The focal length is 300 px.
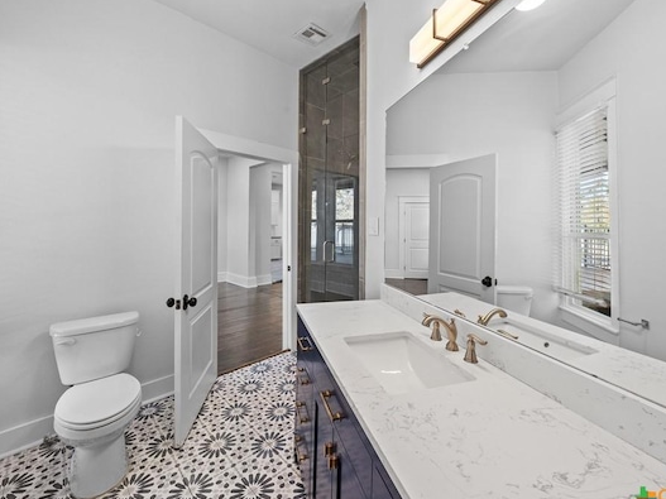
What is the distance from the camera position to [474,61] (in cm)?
110

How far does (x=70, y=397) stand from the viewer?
1.55 meters

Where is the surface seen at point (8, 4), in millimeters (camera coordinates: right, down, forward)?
(-1793, -1354, 1713)

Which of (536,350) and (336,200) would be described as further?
(336,200)

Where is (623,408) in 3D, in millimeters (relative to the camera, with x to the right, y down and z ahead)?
(601, 330, 602)

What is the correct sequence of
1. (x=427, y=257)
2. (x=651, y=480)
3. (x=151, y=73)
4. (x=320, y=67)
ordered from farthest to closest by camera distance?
(x=320, y=67) → (x=151, y=73) → (x=427, y=257) → (x=651, y=480)

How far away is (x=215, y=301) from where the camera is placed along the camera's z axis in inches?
98.5

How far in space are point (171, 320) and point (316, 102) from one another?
7.53 feet

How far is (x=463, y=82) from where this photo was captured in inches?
44.1

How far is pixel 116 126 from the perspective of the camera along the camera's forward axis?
6.71ft

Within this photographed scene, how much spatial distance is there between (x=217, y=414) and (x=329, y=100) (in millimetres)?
2688

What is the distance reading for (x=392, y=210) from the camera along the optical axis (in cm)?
164

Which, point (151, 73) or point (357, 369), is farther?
point (151, 73)

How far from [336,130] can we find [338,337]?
1.99 metres

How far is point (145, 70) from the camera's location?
84.9 inches

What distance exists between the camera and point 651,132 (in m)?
0.57

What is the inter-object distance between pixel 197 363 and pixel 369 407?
170cm

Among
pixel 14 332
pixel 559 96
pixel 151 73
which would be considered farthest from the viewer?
pixel 151 73

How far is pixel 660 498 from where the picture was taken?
0.47m

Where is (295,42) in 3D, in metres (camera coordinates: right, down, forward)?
(-0.32, -1.78, 2.61)

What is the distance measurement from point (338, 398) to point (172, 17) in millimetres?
2814

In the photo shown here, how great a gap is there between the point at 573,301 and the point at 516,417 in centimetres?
32

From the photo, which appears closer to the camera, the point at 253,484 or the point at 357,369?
the point at 357,369
